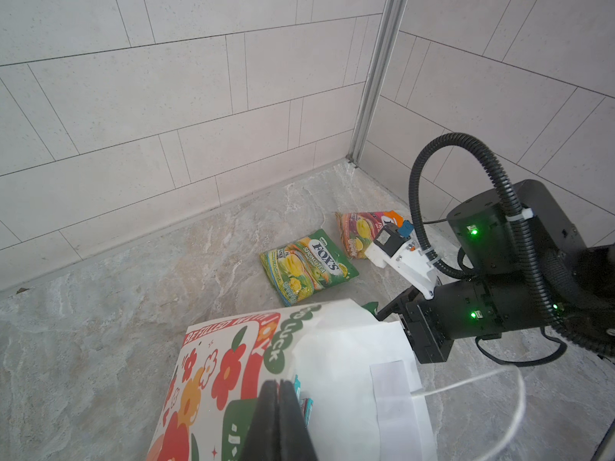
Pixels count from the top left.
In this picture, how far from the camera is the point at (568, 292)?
Approximately 22.8 centimeters.
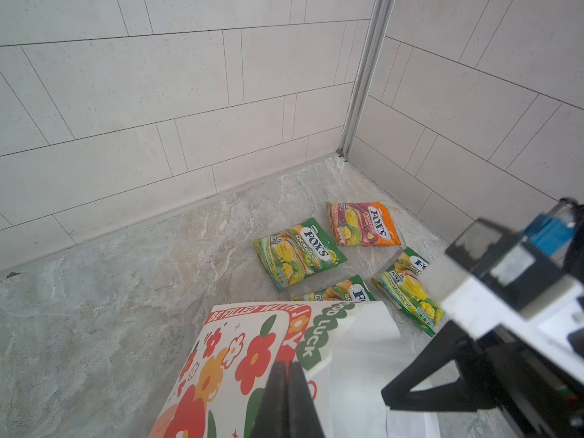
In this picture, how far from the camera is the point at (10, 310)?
Approximately 40.9 centimeters.
